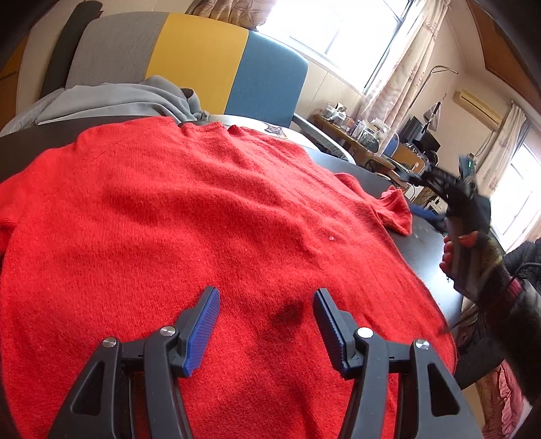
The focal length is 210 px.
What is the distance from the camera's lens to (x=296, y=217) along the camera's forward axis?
18.8cm

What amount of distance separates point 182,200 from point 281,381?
0.457 ft

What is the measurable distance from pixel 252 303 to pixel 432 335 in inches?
8.18

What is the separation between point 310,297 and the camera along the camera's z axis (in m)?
0.137

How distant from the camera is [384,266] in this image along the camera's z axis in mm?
210

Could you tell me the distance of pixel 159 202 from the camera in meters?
0.140

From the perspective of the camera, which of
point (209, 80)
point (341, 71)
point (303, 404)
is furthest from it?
point (341, 71)

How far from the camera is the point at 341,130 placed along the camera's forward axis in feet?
3.923

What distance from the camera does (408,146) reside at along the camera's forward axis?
5.774 feet

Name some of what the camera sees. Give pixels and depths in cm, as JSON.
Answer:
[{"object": "fuzzy red knitted sweater", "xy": [189, 216], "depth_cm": 14.8}, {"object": "crumpled grey garment", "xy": [135, 98], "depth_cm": 42.5}, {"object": "dark round table", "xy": [429, 243], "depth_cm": 44.9}]

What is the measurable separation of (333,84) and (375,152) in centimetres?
61.4

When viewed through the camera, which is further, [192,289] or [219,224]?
[219,224]

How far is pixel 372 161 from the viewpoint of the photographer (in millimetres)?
1211

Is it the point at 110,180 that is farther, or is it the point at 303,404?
the point at 110,180

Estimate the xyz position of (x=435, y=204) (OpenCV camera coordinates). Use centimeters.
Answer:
(221.2, -41.1, 204.6)

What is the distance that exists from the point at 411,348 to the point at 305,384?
0.063 meters

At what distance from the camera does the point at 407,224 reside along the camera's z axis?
1.182 ft

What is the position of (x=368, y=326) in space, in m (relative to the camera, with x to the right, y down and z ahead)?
(0.079, 0.071, 0.137)
